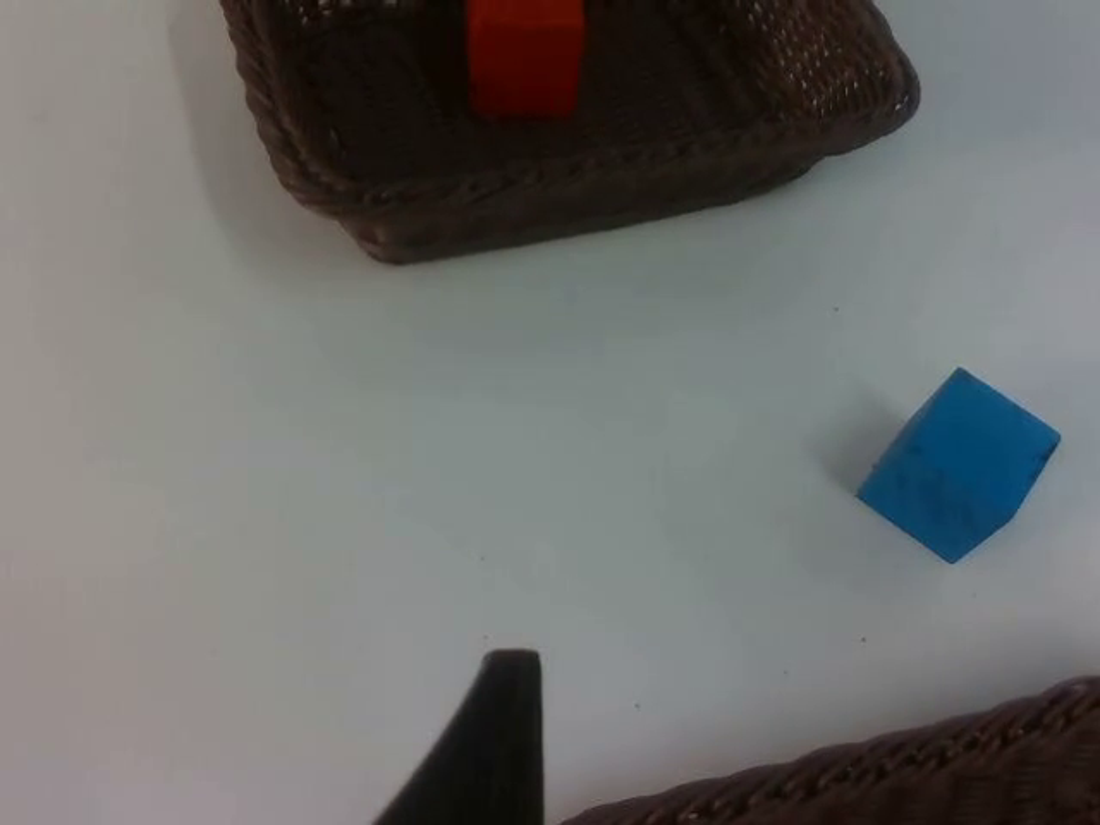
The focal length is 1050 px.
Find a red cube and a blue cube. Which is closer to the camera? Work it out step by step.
Red cube: pixel (525, 57), depth ≈ 47.8 cm
Blue cube: pixel (956, 464), depth ≈ 41.2 cm
Compare the depths: 41.2 < 47.8
Answer: blue cube
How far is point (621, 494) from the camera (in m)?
0.44
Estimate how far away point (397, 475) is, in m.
0.43
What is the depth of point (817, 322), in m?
0.50
